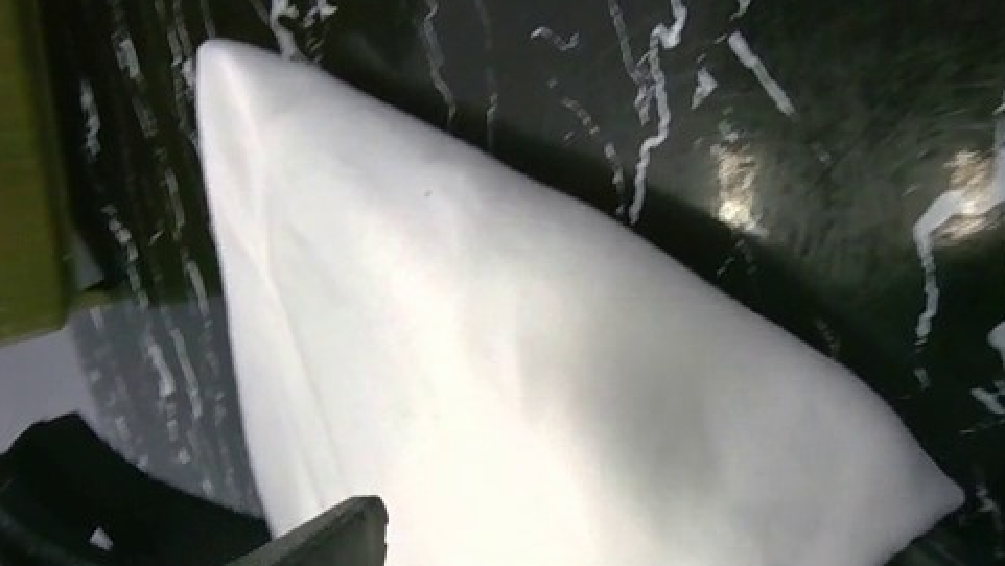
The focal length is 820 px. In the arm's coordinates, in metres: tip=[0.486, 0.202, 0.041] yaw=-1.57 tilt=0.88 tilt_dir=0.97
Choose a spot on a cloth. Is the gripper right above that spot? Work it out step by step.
Cloth: pixel (650, 500)
Going straight down, the gripper lands at: (644, 496)
Offset right in the image: about 0.002 m
Offset up in the image: about -0.001 m
Image right, in the arm's axes = (cos(yaw), sin(yaw)) = (cos(-1.57), sin(-1.57)) = (0.001, -1.000)
Image up, in the arm's axes = (-sin(yaw), cos(yaw)) = (1.000, 0.001)
Move = offset right * image right + offset up * image up = 0.002 * (0.001, -1.000) + (-0.001) * (1.000, 0.001) = (-0.001, -0.002) m
Goal = tip + move = (0.486, 0.202) + (-0.001, -0.002) = (0.485, 0.200) m
Length of the move = sqrt((-0.001)^2 + (-0.002)^2) = 0.002 m
Lined up (within 0.02 m)? 0.002 < 0.02, so yes
